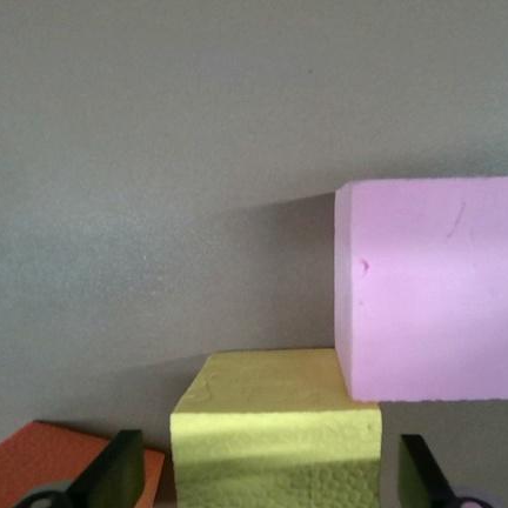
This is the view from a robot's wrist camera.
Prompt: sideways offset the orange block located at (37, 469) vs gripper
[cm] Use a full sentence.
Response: Measured left/right from the fingertips, the orange block located at (37, 469) sits 8.5 centimetres to the left.

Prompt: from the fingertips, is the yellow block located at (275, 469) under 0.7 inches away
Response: no

